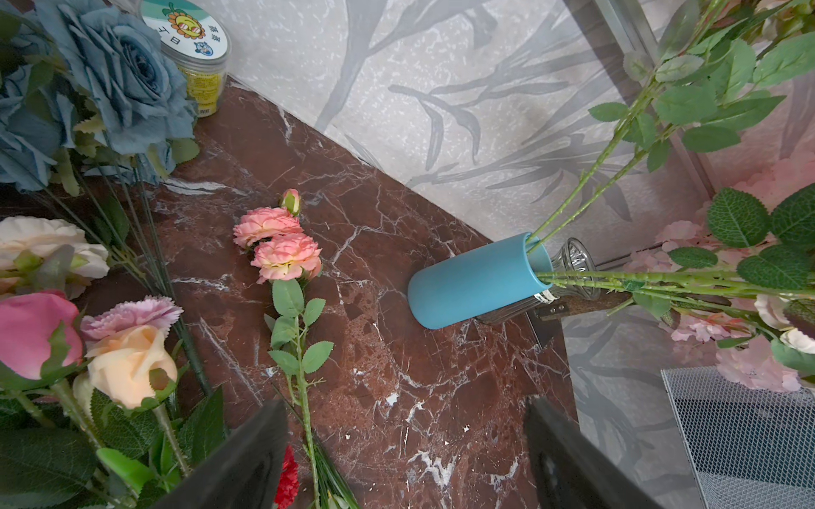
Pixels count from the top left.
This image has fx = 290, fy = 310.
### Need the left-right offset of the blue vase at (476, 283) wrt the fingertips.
3.8 inches to the right

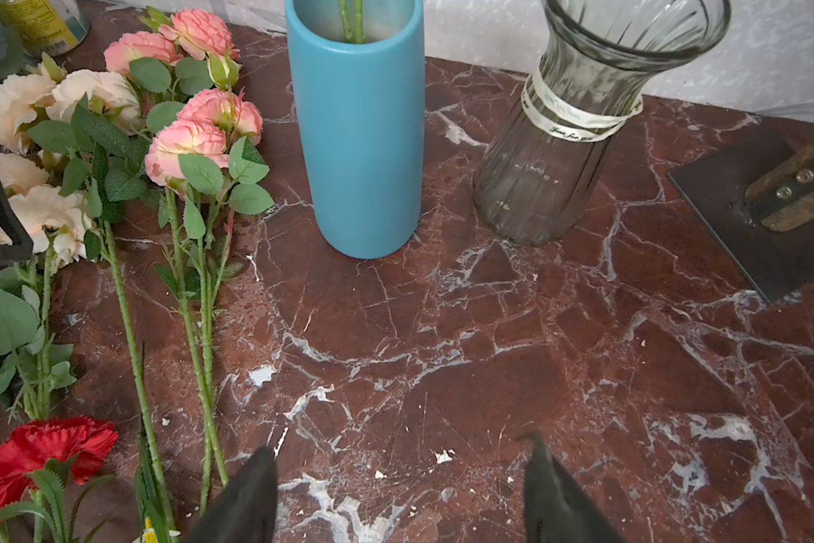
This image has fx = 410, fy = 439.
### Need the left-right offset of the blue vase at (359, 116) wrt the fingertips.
0.9 inches to the left

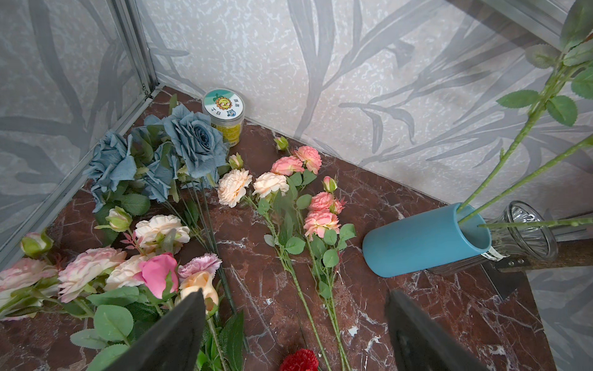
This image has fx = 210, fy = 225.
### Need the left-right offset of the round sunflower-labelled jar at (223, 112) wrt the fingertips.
5.6 inches to the left

